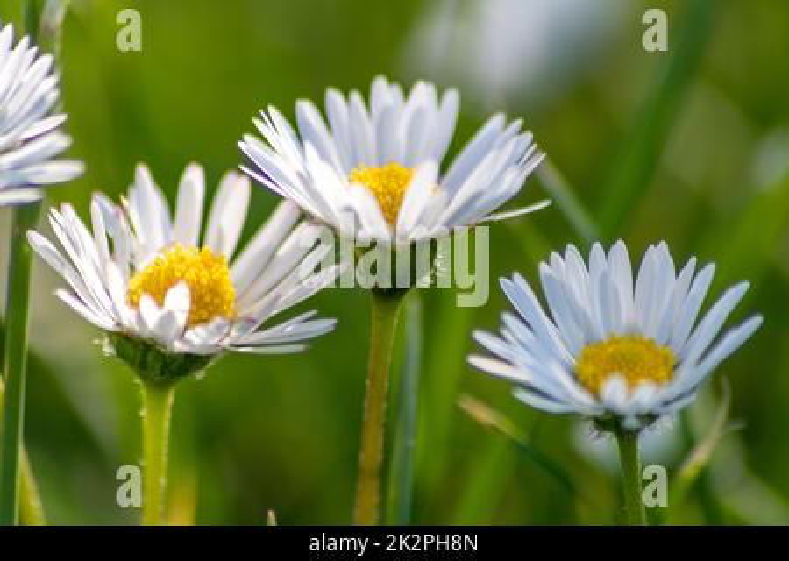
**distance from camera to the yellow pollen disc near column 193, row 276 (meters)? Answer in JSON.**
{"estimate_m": 0.176}

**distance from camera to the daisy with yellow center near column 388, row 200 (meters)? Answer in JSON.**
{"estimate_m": 0.178}

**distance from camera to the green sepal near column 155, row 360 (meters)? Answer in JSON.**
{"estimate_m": 0.170}

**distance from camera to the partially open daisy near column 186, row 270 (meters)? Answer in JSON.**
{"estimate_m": 0.177}

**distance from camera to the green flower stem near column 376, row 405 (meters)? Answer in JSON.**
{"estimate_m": 0.174}

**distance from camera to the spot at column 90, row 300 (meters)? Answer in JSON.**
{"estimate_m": 0.167}

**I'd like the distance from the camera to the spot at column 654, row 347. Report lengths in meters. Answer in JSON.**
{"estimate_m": 0.171}

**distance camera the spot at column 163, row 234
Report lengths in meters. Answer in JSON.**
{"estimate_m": 0.185}

